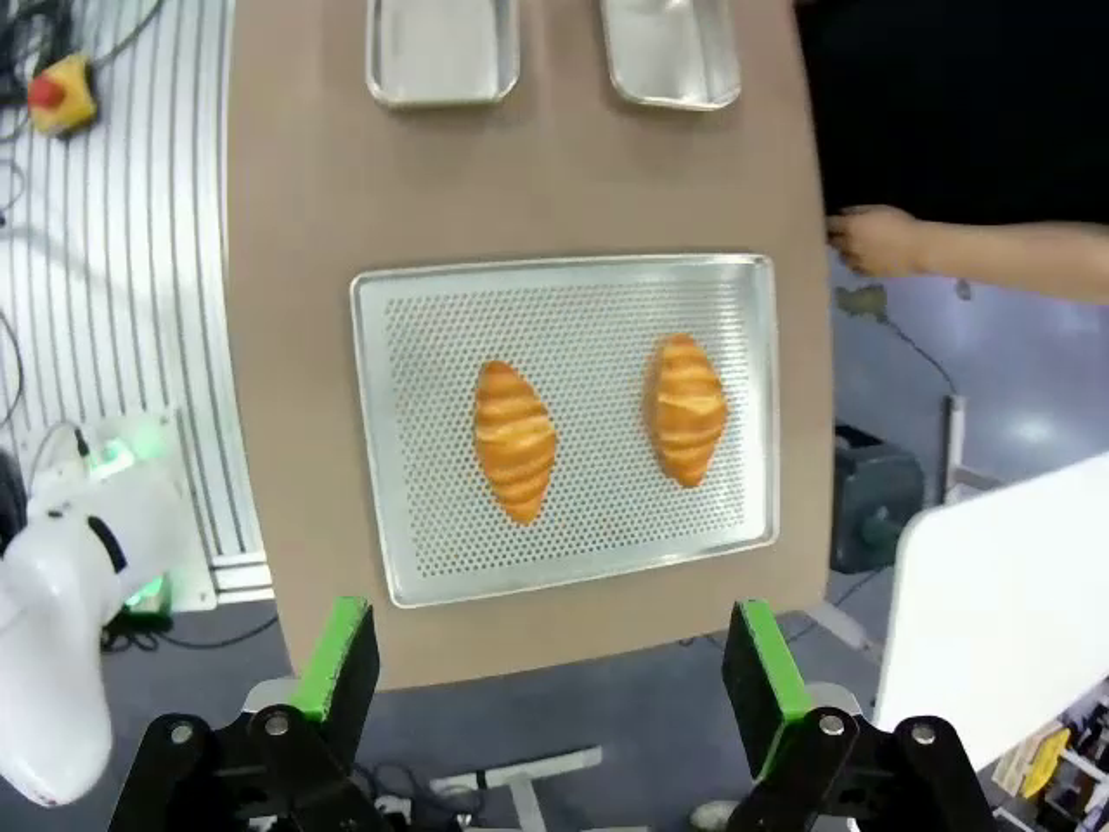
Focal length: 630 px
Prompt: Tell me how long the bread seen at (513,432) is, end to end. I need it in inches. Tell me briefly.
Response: About 5.2 in, I think.

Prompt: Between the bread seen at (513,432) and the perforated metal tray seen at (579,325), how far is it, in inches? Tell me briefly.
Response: Somewhere around 4.8 in.

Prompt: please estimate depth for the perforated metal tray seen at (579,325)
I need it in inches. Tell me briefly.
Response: Close to 22.5 in.

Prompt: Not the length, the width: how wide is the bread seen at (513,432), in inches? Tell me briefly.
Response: About 2.7 in.

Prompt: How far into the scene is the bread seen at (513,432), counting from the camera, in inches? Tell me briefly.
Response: I'd say 20.7 in.

